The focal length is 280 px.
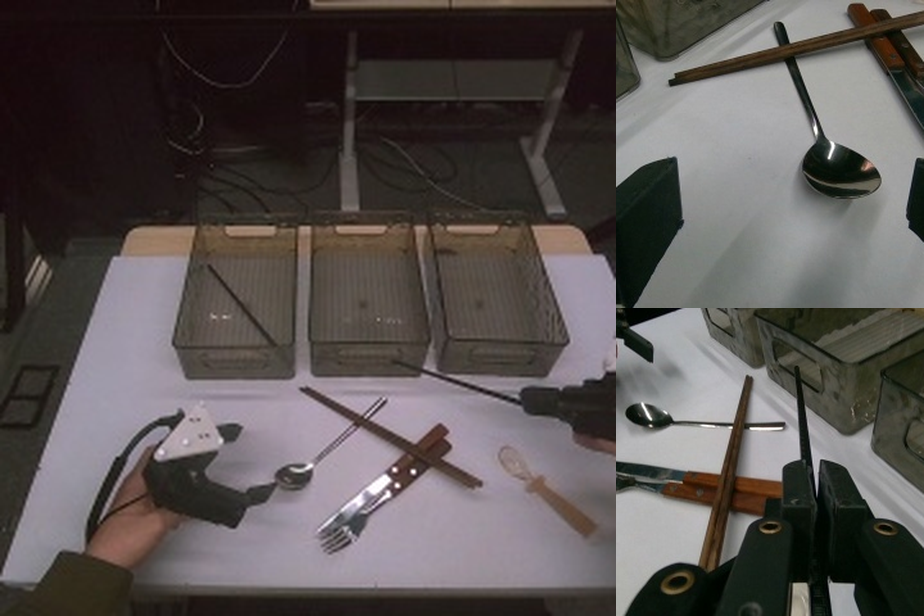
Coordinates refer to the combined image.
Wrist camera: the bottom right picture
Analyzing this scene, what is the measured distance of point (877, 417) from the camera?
0.213m

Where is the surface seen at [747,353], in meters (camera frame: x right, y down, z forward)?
(-0.028, -0.139, 0.358)

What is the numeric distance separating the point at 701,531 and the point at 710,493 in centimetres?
3.2

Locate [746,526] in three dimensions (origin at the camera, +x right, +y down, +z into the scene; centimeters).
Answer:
(-1.8, 5.1, 22.0)

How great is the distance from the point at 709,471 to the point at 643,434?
0.358 feet

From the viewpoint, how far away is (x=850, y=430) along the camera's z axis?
25.6cm

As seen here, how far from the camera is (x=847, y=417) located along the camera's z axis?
246mm

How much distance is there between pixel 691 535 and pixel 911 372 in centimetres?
21.2

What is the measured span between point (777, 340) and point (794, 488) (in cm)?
23.8

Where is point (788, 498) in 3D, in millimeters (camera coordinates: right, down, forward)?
(5, 10, 76)

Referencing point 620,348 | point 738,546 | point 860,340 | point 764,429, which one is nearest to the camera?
point 738,546

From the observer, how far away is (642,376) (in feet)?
1.337

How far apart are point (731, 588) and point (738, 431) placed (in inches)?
9.21

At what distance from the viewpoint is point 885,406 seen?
19.7 cm

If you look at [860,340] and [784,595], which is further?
[860,340]

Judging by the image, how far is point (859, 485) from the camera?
225 millimetres

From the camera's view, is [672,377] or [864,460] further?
[672,377]

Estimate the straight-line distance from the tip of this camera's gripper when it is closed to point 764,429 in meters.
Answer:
0.181

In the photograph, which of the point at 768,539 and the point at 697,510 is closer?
the point at 768,539

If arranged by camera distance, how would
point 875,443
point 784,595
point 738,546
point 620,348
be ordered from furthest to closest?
1. point 620,348
2. point 875,443
3. point 738,546
4. point 784,595

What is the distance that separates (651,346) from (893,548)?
0.370 m

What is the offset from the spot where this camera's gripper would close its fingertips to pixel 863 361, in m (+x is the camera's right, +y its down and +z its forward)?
(0.055, -0.082, 0.094)

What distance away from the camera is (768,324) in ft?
0.910

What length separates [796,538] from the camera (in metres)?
0.073

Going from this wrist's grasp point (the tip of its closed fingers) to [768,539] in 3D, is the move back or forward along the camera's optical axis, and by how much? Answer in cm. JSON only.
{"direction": "back", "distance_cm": 4.9}

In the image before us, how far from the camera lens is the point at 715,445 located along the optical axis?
28.5 centimetres

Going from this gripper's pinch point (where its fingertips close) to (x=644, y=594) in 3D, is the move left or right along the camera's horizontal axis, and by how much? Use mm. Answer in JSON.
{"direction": "left", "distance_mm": 37}
